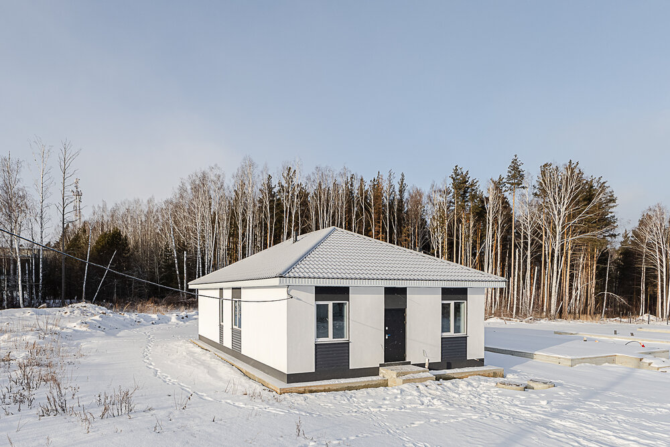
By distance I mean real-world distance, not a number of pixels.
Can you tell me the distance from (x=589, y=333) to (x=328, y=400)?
1921cm

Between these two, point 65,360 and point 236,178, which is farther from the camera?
point 236,178

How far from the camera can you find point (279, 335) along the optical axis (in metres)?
11.0

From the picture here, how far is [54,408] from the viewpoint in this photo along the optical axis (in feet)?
26.9

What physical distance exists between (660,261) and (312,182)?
32.8 m

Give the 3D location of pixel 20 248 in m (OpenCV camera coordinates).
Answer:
(-23.05, 1.82, 32.34)

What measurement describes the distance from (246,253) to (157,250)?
27.0ft

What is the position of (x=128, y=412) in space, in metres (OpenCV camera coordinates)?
(-3.78, 3.47, 8.10)

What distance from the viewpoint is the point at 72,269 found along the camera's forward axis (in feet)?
119

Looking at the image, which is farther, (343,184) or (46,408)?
(343,184)

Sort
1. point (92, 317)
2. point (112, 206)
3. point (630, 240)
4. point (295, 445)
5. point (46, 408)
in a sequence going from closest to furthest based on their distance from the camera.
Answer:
point (295, 445) → point (46, 408) → point (92, 317) → point (630, 240) → point (112, 206)

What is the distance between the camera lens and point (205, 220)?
3897 centimetres

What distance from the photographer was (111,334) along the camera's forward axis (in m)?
21.4

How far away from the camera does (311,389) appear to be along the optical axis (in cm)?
1038

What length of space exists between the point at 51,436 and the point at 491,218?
35.1m

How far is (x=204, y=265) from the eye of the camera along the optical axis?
1588 inches

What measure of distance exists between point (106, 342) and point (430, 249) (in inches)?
1282

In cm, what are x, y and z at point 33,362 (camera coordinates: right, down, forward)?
(-876, 402, 1280)

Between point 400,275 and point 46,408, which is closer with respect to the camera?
point 46,408

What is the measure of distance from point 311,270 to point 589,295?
37374 millimetres

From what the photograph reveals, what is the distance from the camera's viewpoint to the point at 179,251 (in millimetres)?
40500

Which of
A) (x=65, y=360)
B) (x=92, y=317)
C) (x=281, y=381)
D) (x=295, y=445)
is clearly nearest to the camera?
(x=295, y=445)

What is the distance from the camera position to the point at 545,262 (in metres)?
39.9
